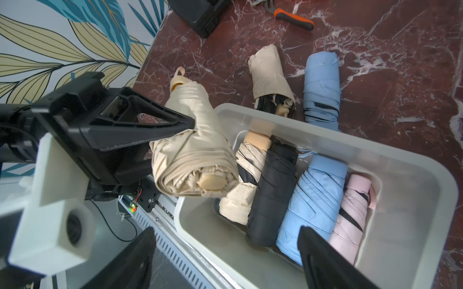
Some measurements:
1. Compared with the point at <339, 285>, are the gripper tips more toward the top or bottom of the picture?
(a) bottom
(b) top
(b) top
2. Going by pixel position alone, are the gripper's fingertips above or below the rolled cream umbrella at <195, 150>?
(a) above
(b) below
(b) below
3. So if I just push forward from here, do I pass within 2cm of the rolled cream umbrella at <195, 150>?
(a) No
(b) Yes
(a) No
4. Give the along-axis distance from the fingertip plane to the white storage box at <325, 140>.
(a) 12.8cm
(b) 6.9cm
(a) 12.8cm
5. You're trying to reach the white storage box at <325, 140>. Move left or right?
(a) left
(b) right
(b) right
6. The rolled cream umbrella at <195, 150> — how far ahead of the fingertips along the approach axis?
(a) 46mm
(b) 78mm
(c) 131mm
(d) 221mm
(a) 46mm
